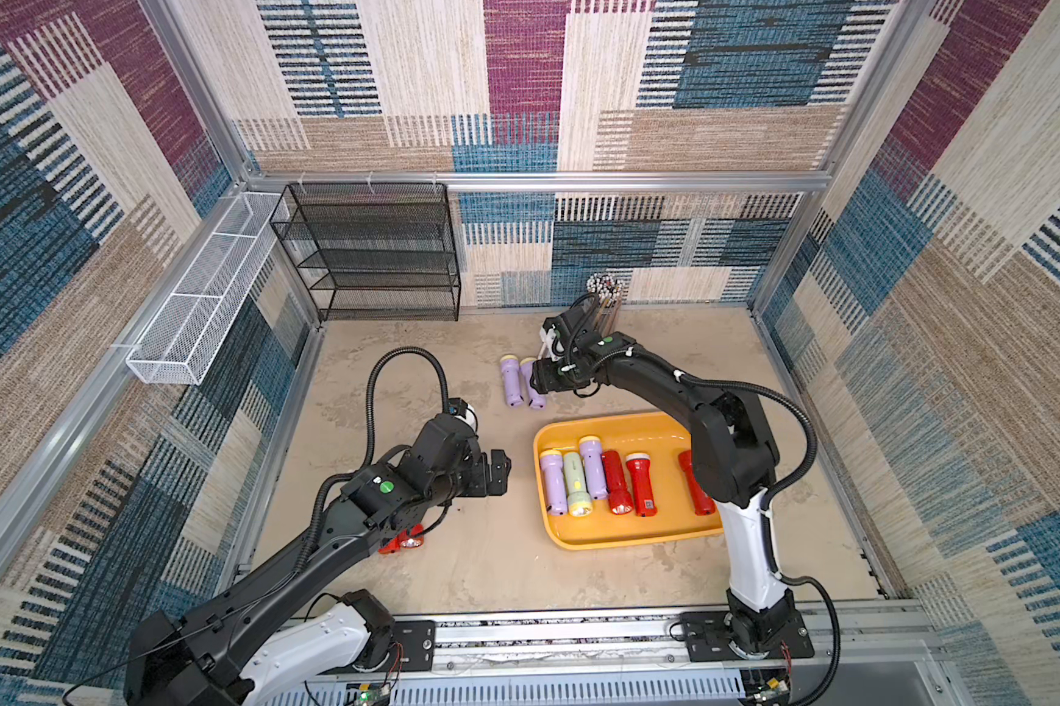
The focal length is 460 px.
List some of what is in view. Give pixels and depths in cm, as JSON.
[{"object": "black mesh shelf rack", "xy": [362, 247], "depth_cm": 111.0}]
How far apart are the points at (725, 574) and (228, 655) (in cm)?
75.2
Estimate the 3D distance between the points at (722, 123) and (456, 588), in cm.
99.2
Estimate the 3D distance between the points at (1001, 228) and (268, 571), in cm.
99.1
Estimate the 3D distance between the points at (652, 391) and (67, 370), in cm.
76.1
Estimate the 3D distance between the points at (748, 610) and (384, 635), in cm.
51.6
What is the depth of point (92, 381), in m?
0.60
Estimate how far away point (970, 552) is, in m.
0.69
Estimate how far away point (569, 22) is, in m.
0.75
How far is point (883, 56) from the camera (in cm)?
78.5
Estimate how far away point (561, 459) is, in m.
0.93
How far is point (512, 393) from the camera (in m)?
1.03
